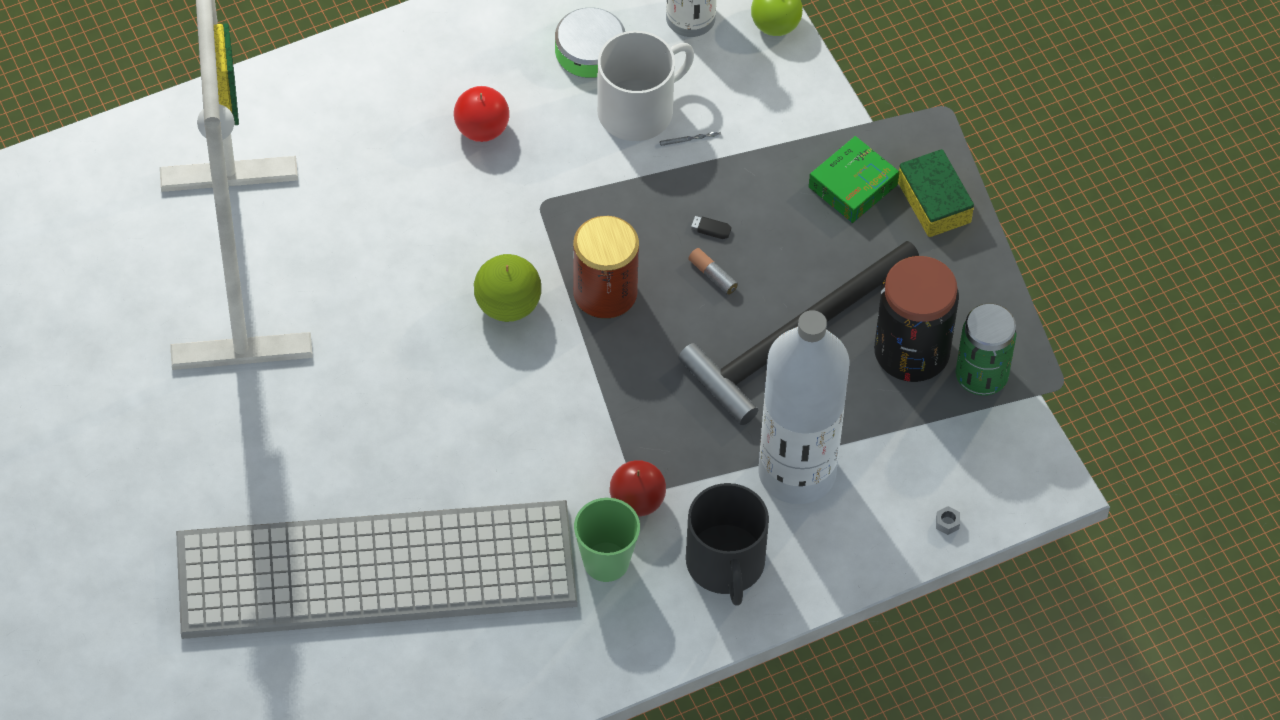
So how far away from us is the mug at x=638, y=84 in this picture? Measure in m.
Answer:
Estimated at 4.73 meters.
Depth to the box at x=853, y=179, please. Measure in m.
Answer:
Estimated at 4.63 meters.
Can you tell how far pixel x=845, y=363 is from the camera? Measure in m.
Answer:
I'd say 4.25 meters.
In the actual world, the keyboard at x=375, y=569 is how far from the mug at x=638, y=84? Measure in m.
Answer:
Around 0.73 meters, point to point.
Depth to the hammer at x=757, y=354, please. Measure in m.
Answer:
Depth: 4.51 meters.
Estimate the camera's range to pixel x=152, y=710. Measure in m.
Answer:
Pixel x=152, y=710 sits about 4.29 meters away.
